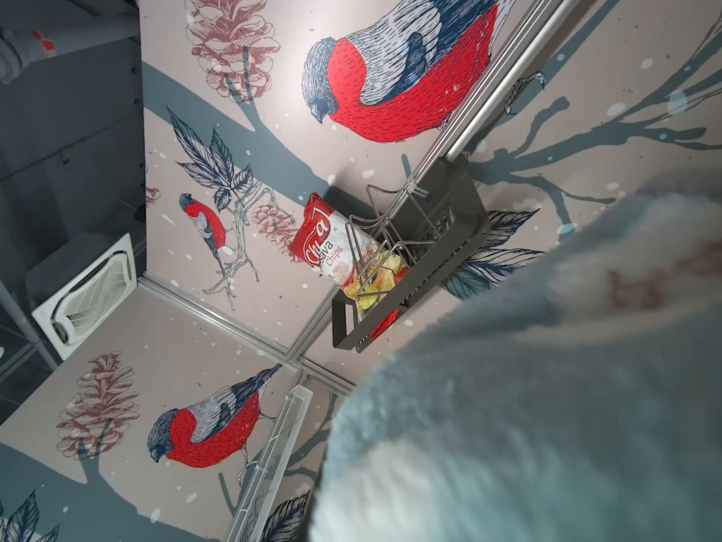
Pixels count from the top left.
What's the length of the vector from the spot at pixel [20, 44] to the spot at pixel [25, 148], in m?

1.476 m

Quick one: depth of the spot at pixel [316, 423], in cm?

97.6 cm

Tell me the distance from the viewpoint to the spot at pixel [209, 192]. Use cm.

68.5 cm

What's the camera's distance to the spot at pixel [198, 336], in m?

0.934 m

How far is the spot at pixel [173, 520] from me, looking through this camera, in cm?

70.3 cm

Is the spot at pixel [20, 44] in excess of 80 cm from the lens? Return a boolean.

true

